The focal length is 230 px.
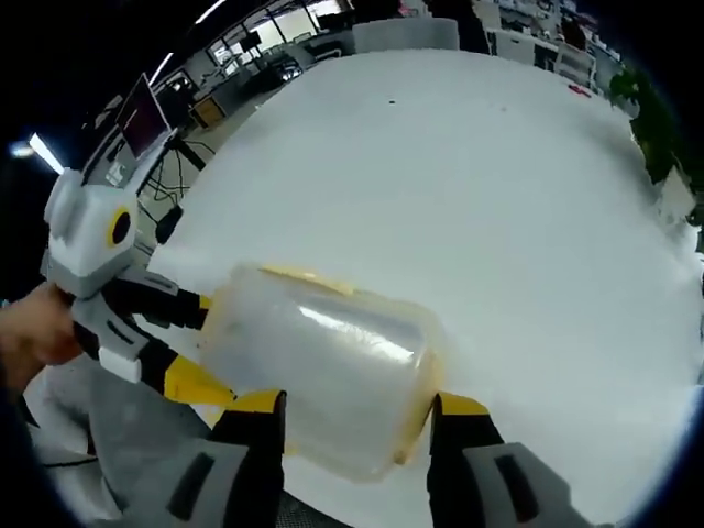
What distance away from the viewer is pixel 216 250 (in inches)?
12.72

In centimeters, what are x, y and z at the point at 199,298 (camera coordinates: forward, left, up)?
(17.6, 13.8, -1.8)

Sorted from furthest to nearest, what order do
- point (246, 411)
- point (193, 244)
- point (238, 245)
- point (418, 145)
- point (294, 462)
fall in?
point (193, 244) → point (238, 245) → point (418, 145) → point (294, 462) → point (246, 411)

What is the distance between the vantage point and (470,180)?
21.7 cm

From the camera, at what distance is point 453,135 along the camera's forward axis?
250 millimetres

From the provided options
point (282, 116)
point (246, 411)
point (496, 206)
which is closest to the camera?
point (246, 411)

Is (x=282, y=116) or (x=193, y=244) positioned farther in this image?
(x=282, y=116)

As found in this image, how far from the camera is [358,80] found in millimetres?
416

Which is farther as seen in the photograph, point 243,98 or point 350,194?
point 243,98

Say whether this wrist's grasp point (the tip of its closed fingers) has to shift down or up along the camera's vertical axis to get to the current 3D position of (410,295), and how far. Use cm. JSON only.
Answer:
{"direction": "up", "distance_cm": 4.1}

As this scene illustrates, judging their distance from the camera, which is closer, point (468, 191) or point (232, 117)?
point (468, 191)

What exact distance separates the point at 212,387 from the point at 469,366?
0.184 m

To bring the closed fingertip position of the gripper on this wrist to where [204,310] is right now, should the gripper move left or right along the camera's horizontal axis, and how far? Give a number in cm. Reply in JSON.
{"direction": "left", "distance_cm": 14.3}

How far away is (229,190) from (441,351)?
441 millimetres

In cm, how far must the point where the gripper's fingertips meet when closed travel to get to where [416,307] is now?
8.3

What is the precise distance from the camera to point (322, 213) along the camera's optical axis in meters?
0.267

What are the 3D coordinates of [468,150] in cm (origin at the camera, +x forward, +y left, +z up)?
(23.3, -14.5, 16.3)

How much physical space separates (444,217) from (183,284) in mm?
418

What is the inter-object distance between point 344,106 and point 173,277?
1.581 feet

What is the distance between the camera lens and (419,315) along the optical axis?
0.616 feet

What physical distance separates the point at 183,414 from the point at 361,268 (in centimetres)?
34.6

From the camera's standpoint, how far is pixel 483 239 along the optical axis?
19.0 cm

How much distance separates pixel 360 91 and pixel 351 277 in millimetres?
435

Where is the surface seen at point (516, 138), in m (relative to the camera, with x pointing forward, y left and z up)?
(0.216, -0.227, 0.196)

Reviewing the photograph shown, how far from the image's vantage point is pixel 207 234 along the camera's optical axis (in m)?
0.353

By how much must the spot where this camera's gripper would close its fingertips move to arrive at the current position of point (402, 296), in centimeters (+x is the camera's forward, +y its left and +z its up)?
(7.1, -3.2, 4.0)

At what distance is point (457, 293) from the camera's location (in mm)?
183
